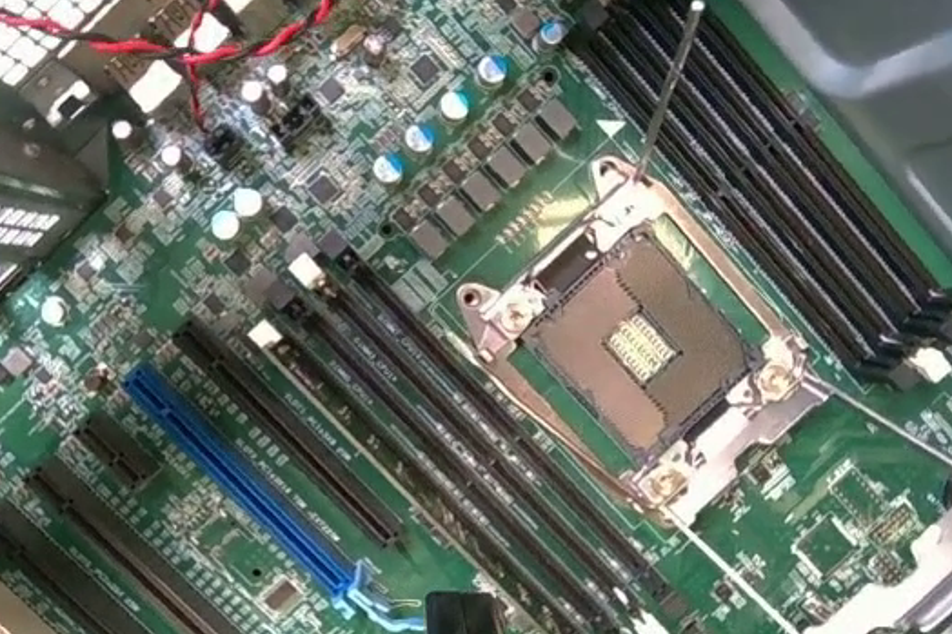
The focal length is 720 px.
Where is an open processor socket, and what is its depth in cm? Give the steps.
Pixel: (645, 335)
Edge pixels: (547, 247), (740, 455)
Span in the image = √((740 - 547)² + (455 - 247)²) = 284 px
Actual span ≈ 8.9 cm
Depth = focal length · actual span / span in the image = 720 · 8.9 / 284 = 22.6 cm
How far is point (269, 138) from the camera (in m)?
0.213
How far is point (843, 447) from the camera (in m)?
0.231
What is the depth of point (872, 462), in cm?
23.2
